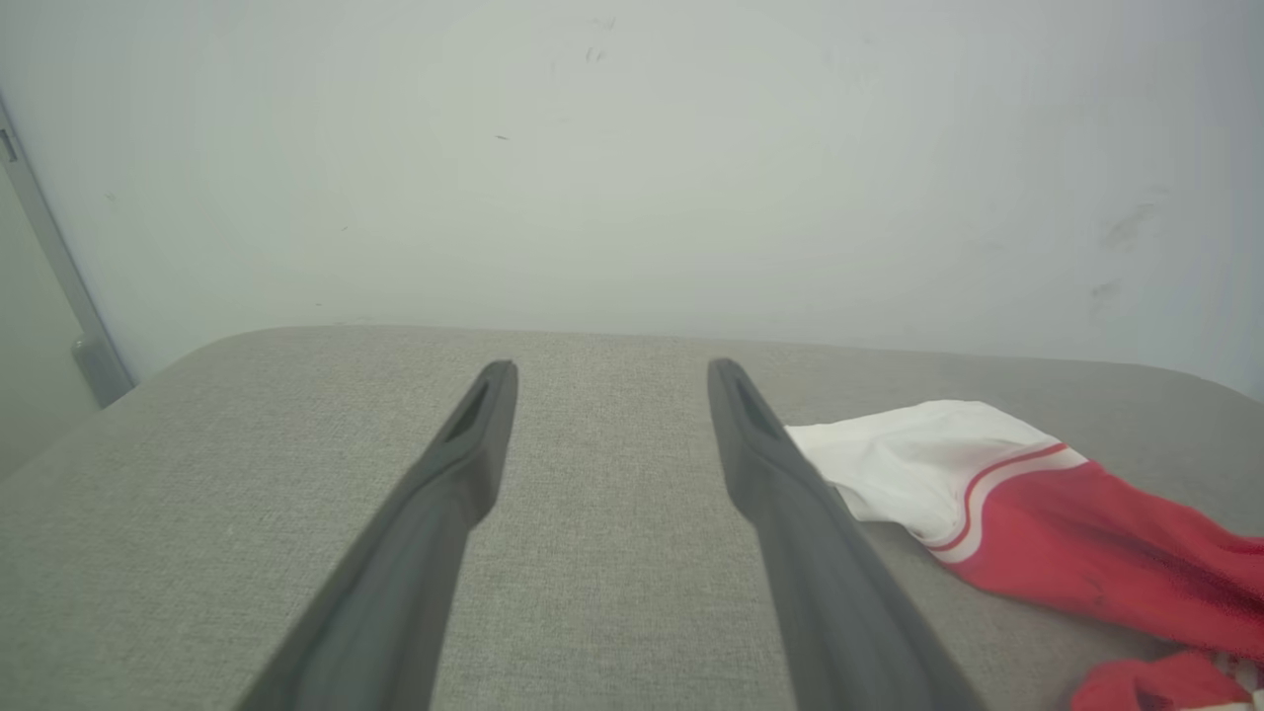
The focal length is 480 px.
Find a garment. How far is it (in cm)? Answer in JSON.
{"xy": [1055, 536], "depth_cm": 24.5}
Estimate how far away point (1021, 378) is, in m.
0.45
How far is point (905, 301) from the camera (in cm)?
68.3
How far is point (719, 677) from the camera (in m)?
0.21
